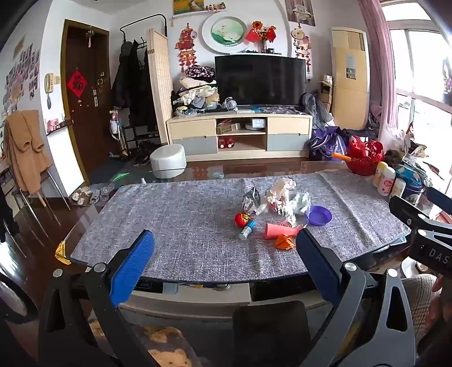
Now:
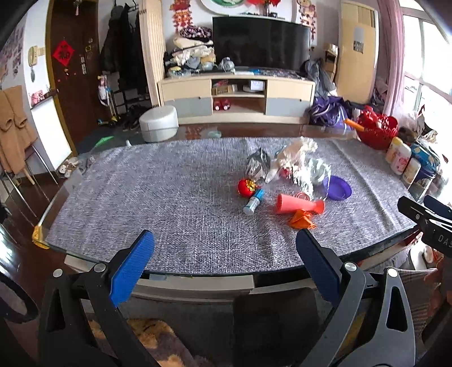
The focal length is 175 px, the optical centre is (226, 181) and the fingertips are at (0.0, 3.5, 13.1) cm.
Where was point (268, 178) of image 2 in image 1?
[258, 211]
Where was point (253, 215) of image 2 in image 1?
[246, 240]
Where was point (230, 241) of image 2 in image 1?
[228, 258]
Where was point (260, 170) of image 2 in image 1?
[252, 205]
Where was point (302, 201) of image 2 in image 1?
[285, 228]
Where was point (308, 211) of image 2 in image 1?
[289, 236]
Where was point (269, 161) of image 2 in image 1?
[260, 198]
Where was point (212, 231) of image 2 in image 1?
[215, 251]
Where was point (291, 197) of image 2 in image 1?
[276, 226]
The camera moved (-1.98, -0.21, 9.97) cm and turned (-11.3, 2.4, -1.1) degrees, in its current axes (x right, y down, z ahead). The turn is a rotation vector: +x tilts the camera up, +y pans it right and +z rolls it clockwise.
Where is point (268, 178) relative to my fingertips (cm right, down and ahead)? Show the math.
Match in image 1: (258, 211)
Lens distortion: small
With the camera's turn undone = (258, 211) rotated by (11.3, -2.4, 1.1) degrees = (250, 177)
Shift in x = 250 - 268 = -18 px
Pixels from centre = 250 - 226 = 24 px
Depth = (focal length * move right - pixels from centre * move ahead) / shift = (175 * (-1.98) - 24 * 9.97) / (-18) = (-346.5 - 239.28) / (-18) = -585.78 / (-18) = 32.5 cm
Right of the camera ≈ 8.0 cm
Down from the camera ≈ -0.6 cm
From the fingertips = (right, down, depth) - fingertips = (8.0, -0.6, 32.5) - (0.0, 3.5, 13.1) = (8.0, -4.1, 19.4) cm
Between the fingers? no
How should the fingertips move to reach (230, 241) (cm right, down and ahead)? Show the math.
Match in image 1: (228, 258)
Lens distortion: too large to triangulate
Depth ≈ 26.2 cm
Right of the camera ≈ 0.6 cm
Down from the camera ≈ 9.3 cm
From the fingertips = (right, down, depth) - fingertips = (0.6, 9.3, 26.2) - (0.0, 3.5, 13.1) = (0.6, 5.8, 13.1) cm
Between the fingers? no
